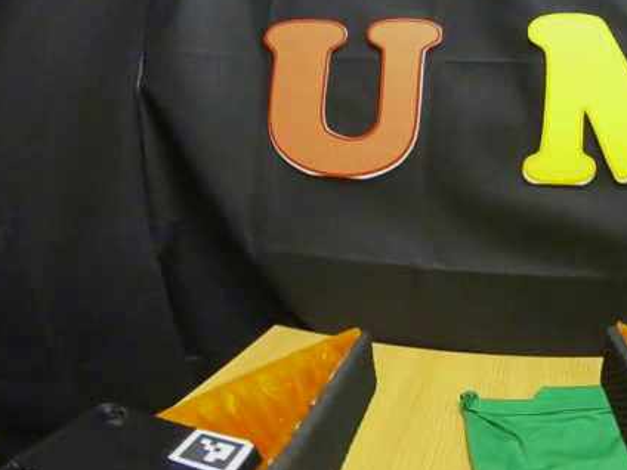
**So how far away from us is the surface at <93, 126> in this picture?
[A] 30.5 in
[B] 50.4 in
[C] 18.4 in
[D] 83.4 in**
[A]

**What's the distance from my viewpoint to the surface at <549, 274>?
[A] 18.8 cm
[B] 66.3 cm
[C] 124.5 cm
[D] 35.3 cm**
[B]

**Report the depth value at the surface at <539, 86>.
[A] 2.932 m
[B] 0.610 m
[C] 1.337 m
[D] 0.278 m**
[B]

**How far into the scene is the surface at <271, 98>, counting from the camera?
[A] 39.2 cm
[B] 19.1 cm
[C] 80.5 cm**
[C]

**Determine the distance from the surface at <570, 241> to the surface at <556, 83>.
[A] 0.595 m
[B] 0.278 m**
[B]

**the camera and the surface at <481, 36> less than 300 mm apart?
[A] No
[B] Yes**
[A]

